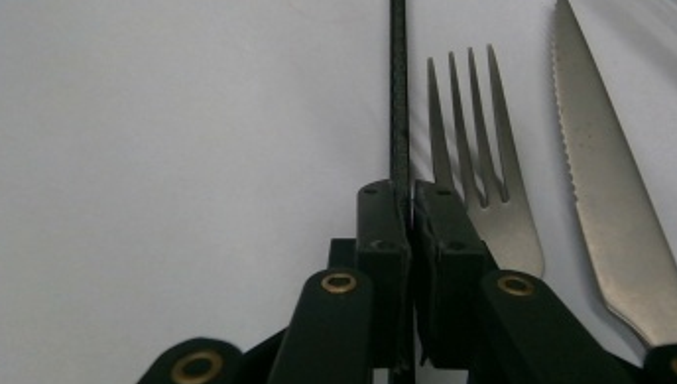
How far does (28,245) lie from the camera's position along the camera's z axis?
0.377 ft

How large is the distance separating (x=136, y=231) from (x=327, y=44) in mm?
77

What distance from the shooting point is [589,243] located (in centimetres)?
10.3

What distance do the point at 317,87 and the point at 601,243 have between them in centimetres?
8.7

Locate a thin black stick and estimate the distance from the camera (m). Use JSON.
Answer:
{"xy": [396, 65], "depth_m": 0.126}

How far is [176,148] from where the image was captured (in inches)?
4.82

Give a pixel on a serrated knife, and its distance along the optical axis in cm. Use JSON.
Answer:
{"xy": [615, 184], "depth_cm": 10.8}

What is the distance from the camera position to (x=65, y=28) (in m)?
0.14

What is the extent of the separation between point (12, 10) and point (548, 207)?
179 millimetres

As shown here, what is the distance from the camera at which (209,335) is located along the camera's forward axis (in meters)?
0.10

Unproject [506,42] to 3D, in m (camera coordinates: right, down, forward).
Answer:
(0.052, -0.046, 0.128)

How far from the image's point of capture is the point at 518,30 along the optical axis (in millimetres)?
129

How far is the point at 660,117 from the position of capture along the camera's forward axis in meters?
0.12

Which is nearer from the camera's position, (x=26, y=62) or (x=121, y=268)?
(x=121, y=268)

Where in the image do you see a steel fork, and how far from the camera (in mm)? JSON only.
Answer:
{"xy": [508, 231], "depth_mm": 107}

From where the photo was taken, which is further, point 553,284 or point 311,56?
point 311,56

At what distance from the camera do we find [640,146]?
0.369ft

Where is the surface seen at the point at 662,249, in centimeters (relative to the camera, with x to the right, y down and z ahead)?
(8.0, 1.4, 10.2)
